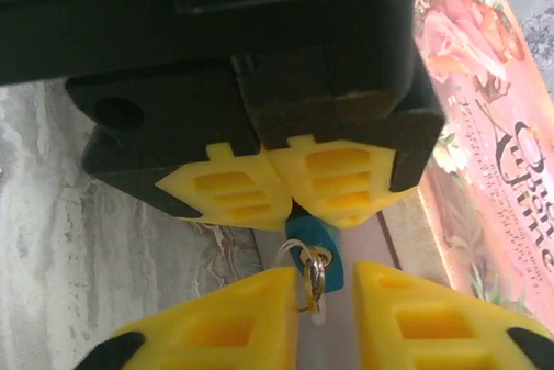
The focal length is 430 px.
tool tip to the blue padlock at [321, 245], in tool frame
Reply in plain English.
Expressed in the hand's own frame, the displacement to the blue padlock at [321, 245] is 0.1 centimeters to the left, 0.0 centimeters up and 1.2 centimeters forward.
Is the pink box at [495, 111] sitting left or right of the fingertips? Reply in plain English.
In the photo, the pink box at [495, 111] is found to the right of the gripper.
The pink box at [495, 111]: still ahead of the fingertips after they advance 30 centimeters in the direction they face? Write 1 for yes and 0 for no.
0
